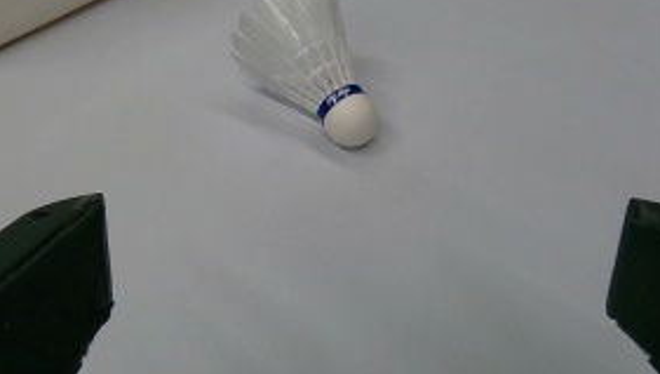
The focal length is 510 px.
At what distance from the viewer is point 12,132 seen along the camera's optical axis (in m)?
0.273

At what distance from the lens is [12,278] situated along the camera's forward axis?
2.13 inches

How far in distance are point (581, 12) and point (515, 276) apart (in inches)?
8.18

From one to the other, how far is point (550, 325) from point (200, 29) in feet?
0.906

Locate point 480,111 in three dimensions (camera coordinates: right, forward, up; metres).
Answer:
(0.073, 0.251, 0.037)

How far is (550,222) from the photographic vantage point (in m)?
0.198

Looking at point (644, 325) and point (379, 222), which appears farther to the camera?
point (379, 222)

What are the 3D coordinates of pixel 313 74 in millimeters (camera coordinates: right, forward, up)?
(-8, 236, 53)

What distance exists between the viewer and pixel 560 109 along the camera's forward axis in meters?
0.246

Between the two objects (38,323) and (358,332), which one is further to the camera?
(358,332)

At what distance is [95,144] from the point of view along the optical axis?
0.258 metres

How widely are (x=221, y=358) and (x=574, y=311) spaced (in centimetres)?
11.7

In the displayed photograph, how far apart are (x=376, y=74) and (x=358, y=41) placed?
3.8cm

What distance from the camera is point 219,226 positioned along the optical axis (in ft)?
0.694

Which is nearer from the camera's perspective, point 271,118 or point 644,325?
point 644,325

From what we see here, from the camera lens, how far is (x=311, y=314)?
0.180m

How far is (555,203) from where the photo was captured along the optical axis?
20.5 centimetres

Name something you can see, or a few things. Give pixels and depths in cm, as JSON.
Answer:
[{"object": "white feathered shuttlecock", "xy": [308, 67], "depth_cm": 23.7}]
